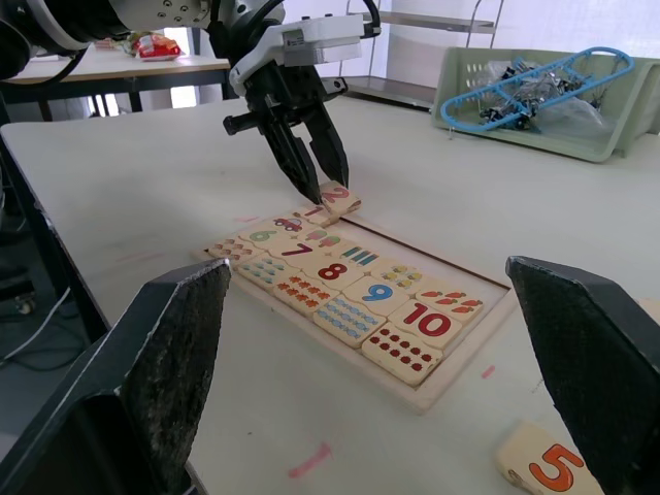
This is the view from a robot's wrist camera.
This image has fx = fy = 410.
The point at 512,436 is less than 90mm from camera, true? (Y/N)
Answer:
N.
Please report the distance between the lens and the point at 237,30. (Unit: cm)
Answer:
30.7
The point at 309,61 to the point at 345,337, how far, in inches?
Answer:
7.3
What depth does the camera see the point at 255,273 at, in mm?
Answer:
271
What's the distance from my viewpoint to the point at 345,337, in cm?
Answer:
21.9
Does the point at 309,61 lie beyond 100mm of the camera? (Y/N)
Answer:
Y.
